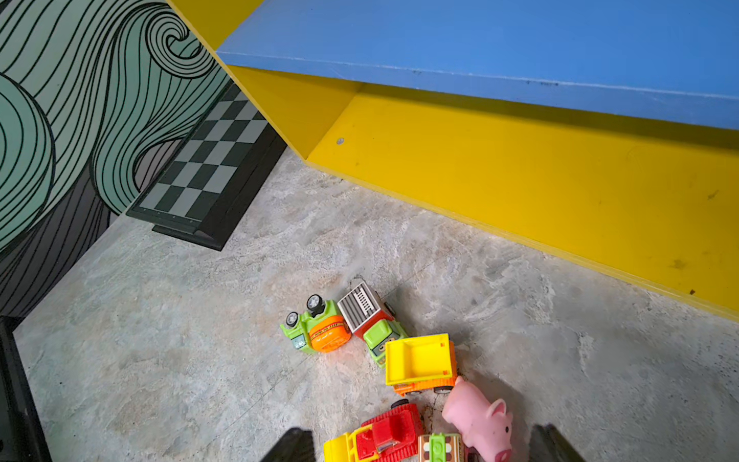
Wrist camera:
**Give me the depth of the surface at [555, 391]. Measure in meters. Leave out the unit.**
0.192

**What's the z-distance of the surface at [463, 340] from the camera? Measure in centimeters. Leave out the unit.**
23.3

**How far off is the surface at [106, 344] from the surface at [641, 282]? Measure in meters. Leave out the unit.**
0.524

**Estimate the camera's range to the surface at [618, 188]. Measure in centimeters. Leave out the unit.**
22.1

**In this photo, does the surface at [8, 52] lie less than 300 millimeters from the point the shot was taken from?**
No.

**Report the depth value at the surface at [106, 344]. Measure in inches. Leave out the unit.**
16.7

